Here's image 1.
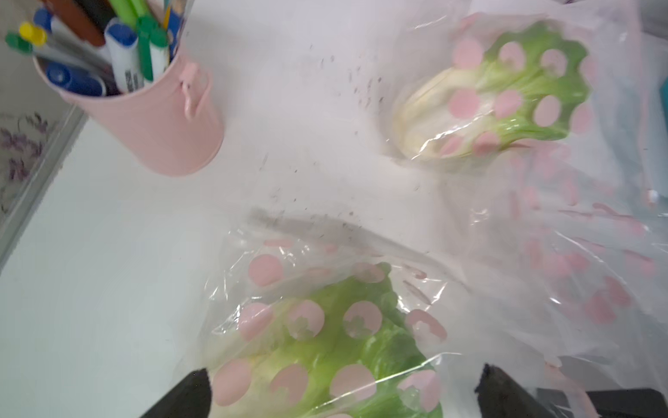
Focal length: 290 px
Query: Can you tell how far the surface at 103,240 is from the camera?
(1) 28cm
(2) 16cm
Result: 1
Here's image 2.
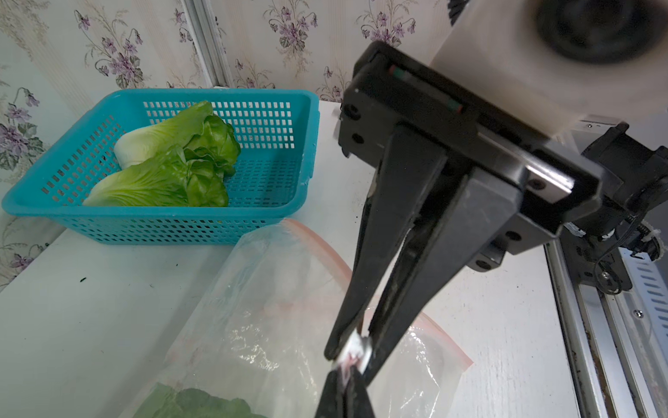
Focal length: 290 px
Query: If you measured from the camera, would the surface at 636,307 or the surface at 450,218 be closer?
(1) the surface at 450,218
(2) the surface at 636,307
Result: 1
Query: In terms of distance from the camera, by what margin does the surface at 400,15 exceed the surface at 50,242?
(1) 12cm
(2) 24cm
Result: 1
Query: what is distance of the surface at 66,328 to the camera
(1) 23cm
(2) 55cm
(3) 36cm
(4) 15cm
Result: 3
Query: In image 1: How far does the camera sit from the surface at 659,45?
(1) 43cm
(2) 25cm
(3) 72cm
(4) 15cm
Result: 1
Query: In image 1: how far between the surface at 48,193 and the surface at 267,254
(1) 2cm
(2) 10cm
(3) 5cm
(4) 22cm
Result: 4
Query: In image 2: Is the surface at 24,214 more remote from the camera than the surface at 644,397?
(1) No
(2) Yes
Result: 2
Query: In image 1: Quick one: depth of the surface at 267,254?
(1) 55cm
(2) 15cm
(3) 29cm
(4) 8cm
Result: 3
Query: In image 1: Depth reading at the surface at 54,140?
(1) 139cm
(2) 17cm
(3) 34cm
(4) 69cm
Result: 3
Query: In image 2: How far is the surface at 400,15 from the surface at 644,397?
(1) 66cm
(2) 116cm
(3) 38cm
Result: 1
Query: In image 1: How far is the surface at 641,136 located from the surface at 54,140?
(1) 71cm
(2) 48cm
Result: 1
